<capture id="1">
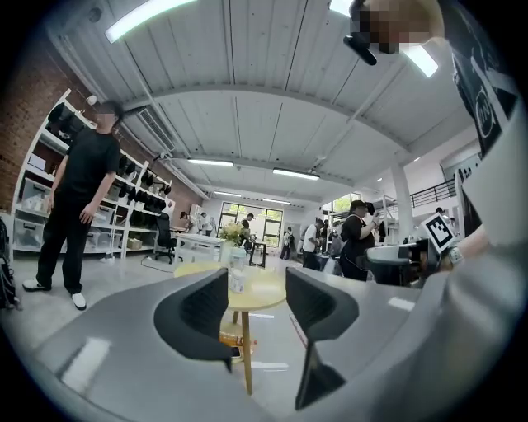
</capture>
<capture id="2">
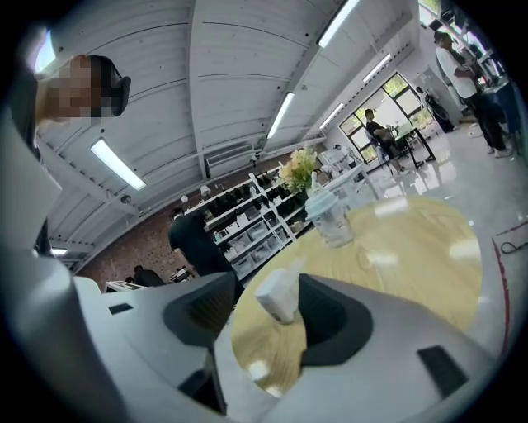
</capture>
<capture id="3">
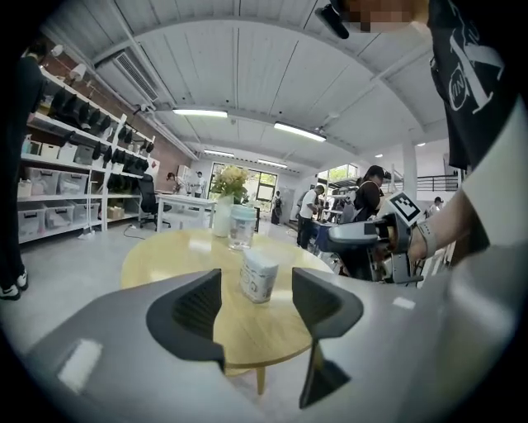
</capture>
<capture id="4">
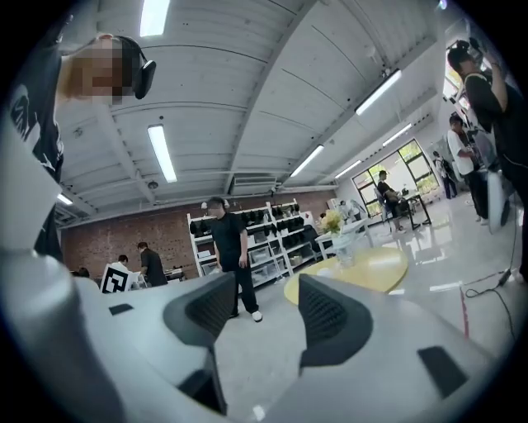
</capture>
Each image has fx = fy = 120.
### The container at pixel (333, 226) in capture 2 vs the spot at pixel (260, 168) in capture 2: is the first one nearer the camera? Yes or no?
yes

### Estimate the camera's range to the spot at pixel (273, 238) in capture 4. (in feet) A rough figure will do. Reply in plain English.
Estimated at 10 feet.

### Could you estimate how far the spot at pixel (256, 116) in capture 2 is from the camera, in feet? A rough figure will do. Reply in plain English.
Looks like 8 feet.

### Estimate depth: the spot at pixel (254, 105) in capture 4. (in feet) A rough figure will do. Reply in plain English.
Its depth is about 5 feet.

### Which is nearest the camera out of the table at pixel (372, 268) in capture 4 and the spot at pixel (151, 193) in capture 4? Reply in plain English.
Closer: the table at pixel (372, 268) in capture 4

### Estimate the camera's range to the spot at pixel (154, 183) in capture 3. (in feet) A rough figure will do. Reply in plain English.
The camera is 9 feet from the spot at pixel (154, 183) in capture 3.

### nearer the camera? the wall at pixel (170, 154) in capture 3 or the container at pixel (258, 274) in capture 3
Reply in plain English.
The container is nearer the lens.

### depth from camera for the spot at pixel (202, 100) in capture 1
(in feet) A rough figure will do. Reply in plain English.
Depth: 5 feet.

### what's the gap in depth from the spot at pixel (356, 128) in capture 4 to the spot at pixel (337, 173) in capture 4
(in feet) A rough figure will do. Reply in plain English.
Around 7 feet, I think.

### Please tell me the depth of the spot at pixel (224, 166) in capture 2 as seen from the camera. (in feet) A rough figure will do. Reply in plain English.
Maybe 10 feet.

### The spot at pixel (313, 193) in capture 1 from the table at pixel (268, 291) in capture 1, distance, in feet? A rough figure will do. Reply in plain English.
17 feet

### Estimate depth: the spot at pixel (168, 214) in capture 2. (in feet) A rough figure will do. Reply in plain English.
The camera is 9 feet from the spot at pixel (168, 214) in capture 2.

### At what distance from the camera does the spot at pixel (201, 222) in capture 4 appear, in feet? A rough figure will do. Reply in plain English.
The spot at pixel (201, 222) in capture 4 sits about 8 feet away.

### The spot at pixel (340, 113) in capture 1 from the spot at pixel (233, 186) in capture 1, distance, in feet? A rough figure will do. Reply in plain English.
approx 15 feet

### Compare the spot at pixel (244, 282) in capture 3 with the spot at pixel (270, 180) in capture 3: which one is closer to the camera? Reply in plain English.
The spot at pixel (244, 282) in capture 3 is closest.

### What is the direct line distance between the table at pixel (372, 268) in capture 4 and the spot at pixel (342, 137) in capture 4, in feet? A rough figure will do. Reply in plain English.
It's about 13 feet.

